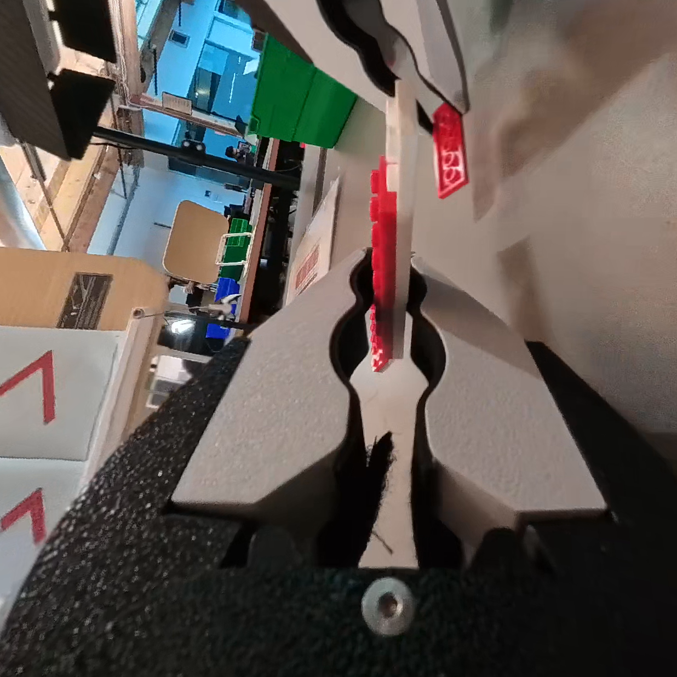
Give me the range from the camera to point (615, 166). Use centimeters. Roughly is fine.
11
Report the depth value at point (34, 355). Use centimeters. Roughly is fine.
48
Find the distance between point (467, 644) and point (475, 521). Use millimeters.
22
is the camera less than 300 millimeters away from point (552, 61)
yes
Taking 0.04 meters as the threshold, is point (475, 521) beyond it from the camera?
yes
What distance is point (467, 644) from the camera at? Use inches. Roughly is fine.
2
